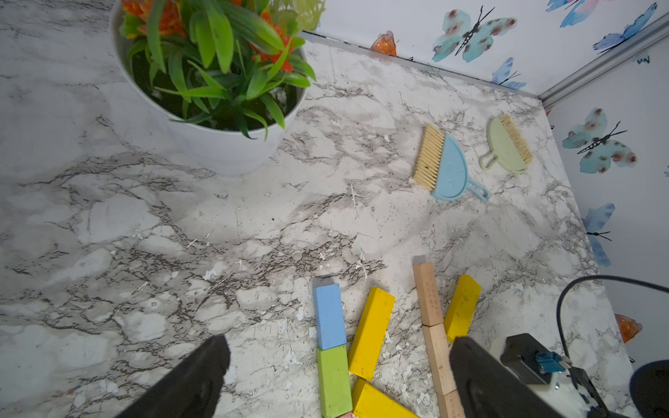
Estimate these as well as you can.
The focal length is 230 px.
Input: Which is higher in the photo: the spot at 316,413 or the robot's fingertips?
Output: The robot's fingertips
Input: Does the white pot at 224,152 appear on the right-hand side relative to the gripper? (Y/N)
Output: N
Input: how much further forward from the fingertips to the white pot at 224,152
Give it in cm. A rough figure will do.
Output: About 12cm
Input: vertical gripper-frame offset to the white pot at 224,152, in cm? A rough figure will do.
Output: Up 4cm
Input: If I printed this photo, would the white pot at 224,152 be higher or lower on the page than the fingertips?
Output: Higher
